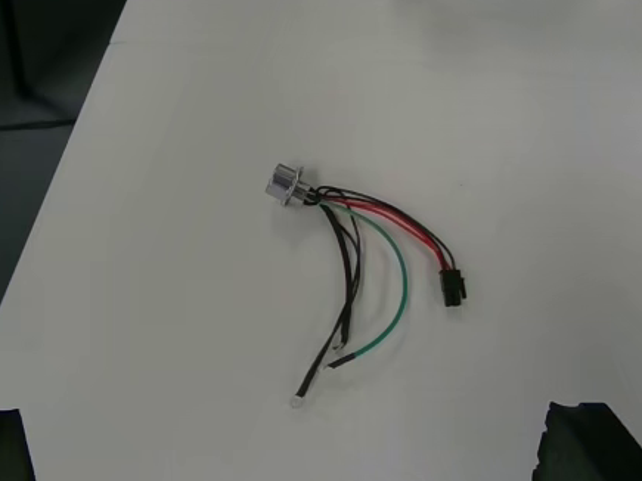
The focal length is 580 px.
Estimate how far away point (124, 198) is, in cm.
49.8
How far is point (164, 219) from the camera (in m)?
0.483
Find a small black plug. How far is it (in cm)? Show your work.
Location: (452, 286)
Edge pixels: (451, 269), (456, 306)
Apparent size = √((456 − 451)² + (306 − 269)²) = 37 px
Physical size ≈ 2.6 cm
Distance = focal length × physical size / apparent size = 580 × 2.6 / 37 = 40.8 cm
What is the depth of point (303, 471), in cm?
38.1
